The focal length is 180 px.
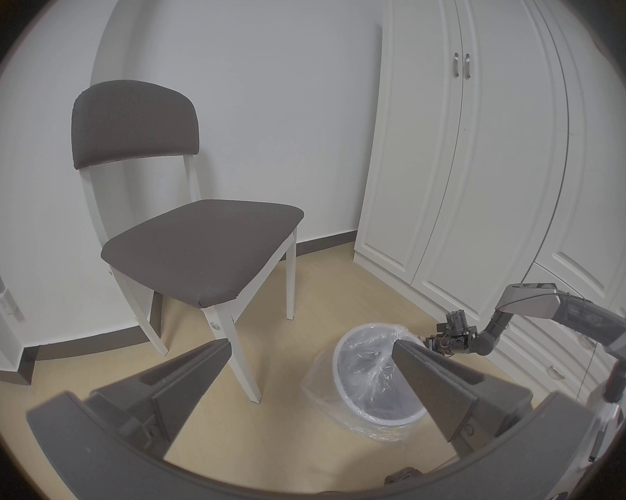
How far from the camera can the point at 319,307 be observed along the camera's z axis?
75.3 centimetres

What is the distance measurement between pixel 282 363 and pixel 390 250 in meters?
0.703

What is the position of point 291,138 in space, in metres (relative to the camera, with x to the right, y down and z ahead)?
(-0.099, -0.525, 0.752)

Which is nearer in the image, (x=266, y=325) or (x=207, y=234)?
(x=207, y=234)

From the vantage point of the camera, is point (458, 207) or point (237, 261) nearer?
point (237, 261)

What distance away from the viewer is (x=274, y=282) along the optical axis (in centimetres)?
87.4

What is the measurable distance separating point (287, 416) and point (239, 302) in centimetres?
39.0

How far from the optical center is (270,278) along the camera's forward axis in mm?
897

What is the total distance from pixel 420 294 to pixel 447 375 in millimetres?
870

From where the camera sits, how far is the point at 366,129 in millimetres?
947

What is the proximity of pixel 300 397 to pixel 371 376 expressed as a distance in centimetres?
23.1

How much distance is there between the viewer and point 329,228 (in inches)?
45.75

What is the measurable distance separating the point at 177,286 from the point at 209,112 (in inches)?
27.61

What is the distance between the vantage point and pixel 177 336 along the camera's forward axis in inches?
20.42

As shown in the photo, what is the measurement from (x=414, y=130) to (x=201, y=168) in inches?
34.78

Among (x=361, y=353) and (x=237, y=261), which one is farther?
(x=361, y=353)

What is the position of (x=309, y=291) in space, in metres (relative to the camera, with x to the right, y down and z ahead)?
(-0.017, 0.197, 0.839)

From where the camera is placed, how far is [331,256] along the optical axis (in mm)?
1153

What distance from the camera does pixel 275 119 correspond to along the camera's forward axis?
669mm

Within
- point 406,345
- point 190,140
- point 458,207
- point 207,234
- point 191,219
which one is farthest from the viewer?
point 458,207

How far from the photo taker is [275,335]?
60.6cm

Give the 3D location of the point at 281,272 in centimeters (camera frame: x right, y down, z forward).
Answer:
(-17.3, 12.3, 94.9)

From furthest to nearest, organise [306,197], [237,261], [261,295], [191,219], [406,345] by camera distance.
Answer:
[306,197] → [261,295] → [191,219] → [237,261] → [406,345]
